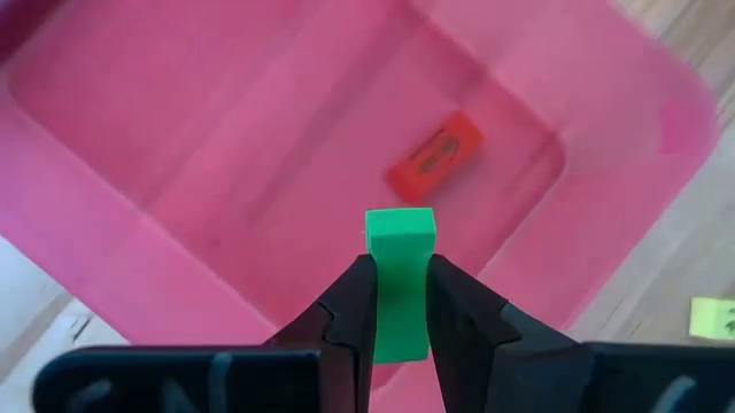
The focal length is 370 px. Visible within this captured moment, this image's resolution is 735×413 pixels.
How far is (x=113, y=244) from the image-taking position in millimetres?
177

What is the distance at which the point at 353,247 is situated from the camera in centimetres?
18.3

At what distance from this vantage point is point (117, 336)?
0.176 m

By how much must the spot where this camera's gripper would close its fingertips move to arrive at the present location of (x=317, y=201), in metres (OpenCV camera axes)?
(-0.036, -0.023, 0.073)

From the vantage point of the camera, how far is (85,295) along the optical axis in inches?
6.93

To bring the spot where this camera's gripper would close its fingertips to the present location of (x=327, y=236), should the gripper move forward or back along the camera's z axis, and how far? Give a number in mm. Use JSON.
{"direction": "forward", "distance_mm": 73}

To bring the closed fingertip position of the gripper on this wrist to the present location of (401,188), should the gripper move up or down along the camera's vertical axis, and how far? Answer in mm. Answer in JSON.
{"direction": "up", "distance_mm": 30}

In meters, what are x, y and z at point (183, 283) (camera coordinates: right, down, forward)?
(-0.091, 0.036, 0.179)

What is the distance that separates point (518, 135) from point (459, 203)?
0.047 meters

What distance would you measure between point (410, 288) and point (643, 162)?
176 mm

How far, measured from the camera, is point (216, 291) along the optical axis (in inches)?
7.10

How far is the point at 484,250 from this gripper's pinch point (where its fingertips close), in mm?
91

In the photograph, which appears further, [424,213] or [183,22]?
[183,22]

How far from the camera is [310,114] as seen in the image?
184 mm

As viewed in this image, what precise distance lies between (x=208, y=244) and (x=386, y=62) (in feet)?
0.415

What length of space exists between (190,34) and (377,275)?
162 mm

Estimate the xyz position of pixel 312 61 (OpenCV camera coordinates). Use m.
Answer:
(-0.029, -0.074, 0.186)

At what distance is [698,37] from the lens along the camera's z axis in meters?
0.202

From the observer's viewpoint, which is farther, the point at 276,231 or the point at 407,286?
the point at 276,231

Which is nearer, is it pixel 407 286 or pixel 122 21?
pixel 407 286

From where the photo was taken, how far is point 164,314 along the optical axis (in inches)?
7.00

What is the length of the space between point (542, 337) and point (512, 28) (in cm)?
18.4

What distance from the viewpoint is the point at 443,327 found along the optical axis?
0.263 ft

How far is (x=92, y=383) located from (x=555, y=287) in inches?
7.80

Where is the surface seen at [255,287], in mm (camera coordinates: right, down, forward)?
(-56, 37, 180)
